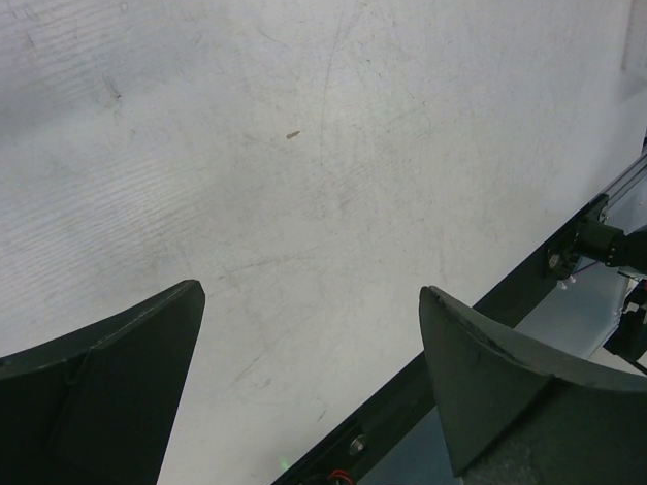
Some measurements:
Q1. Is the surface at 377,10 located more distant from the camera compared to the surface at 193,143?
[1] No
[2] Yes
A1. 2

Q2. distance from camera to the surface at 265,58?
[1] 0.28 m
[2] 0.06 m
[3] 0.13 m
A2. 1

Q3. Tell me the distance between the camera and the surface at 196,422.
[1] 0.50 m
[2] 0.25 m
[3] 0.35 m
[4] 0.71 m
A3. 3

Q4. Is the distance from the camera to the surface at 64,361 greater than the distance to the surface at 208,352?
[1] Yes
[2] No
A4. 2

